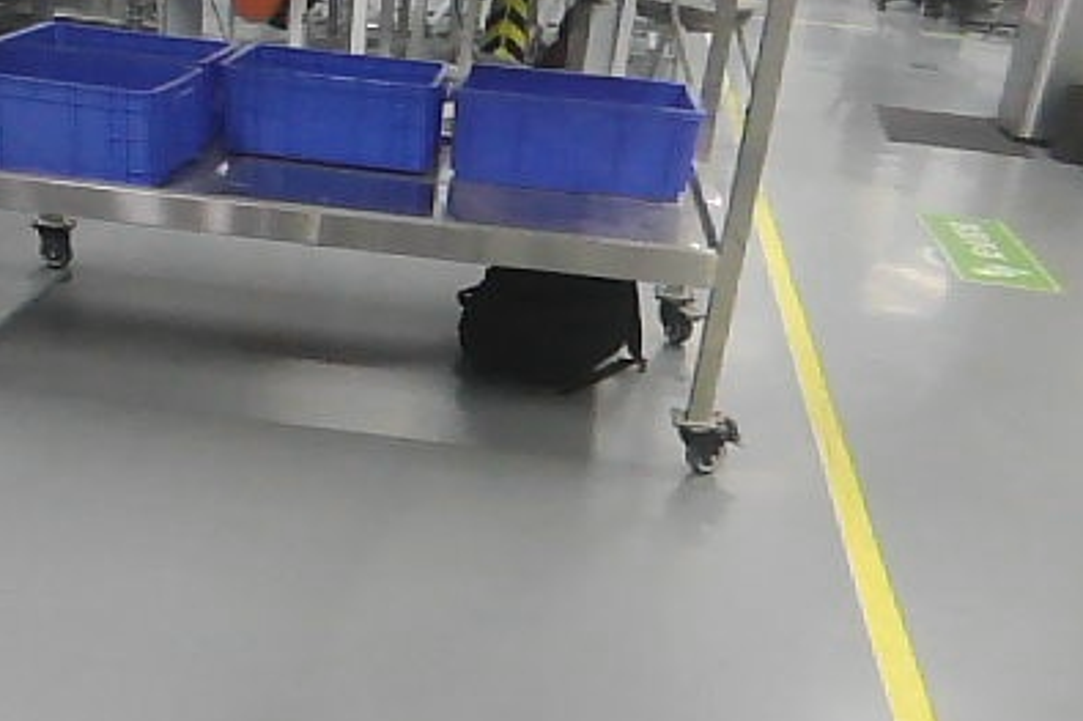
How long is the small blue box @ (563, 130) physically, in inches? 16.8
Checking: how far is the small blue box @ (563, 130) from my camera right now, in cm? 245.7
